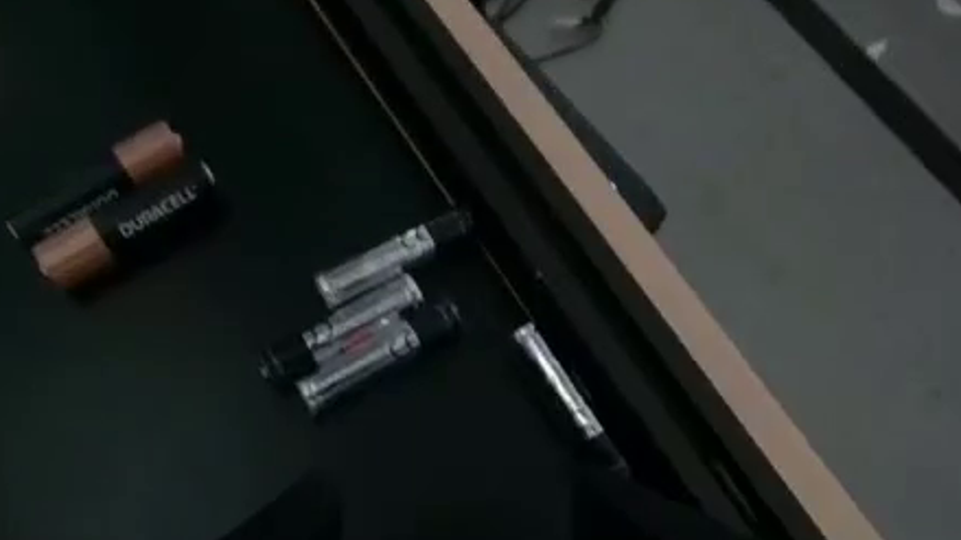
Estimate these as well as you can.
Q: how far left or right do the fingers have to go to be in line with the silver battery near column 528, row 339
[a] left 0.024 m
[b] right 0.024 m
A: [b]
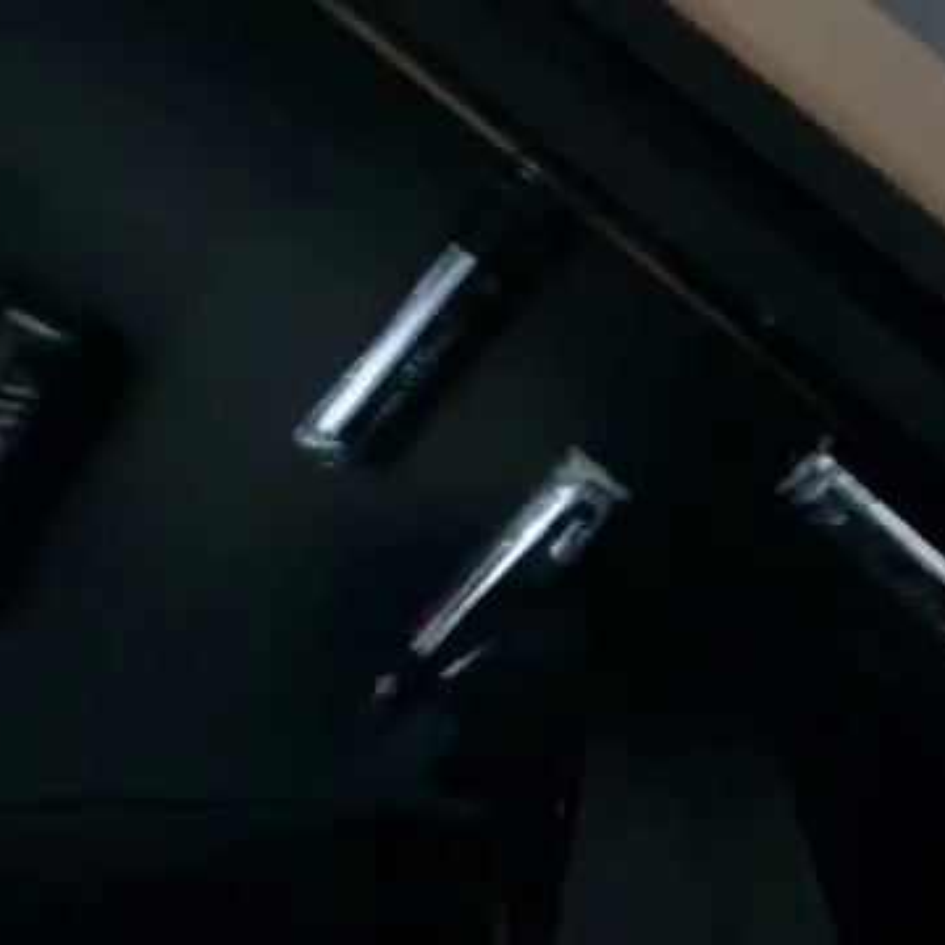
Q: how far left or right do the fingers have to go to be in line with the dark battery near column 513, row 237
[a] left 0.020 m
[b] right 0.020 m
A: [a]
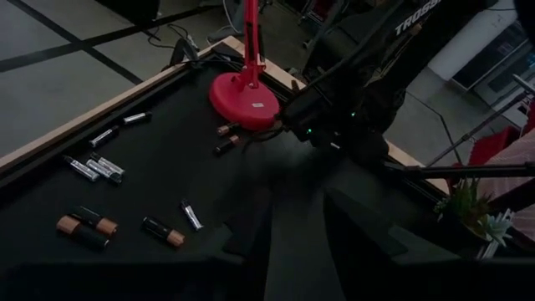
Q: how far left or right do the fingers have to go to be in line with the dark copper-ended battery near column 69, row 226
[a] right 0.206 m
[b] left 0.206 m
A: [b]
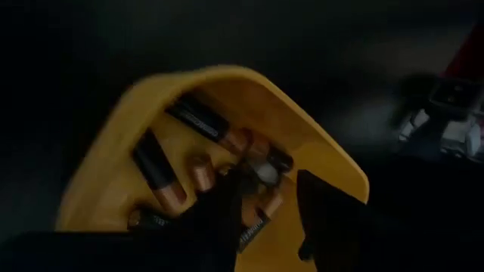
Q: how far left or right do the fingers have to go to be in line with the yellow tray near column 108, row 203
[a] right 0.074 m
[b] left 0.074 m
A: [b]
